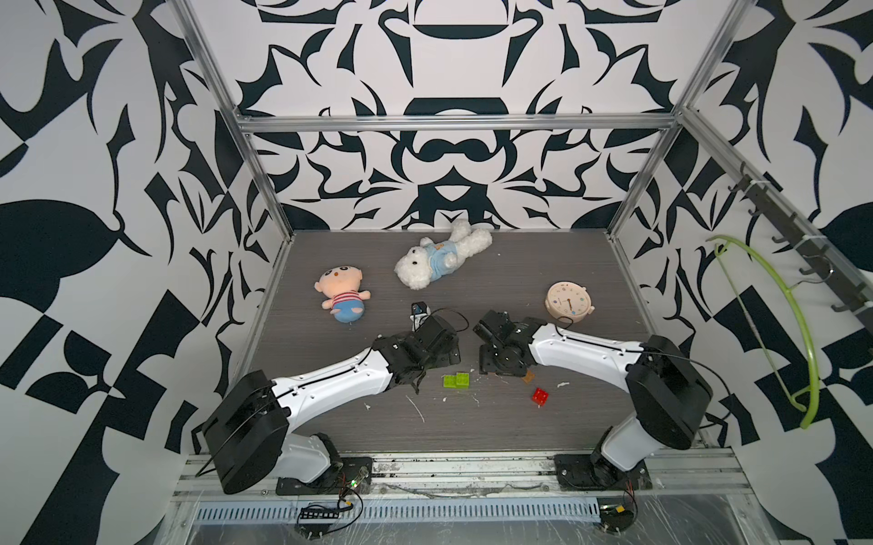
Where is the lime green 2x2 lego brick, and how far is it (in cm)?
(464, 379), 86.8 cm
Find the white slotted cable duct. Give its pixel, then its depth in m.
(369, 510), 0.714 m
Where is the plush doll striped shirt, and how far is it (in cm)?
(342, 284), 98.9 cm
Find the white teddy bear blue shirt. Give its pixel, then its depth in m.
(419, 266), 1.020 m
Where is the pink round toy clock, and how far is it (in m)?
(565, 299), 1.017 m
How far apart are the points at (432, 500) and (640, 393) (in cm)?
50.7
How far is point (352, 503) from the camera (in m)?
0.701
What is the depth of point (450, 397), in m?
0.864
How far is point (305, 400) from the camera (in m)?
0.456
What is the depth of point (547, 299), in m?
1.017
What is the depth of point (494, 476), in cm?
76.4
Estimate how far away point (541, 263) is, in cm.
112.5
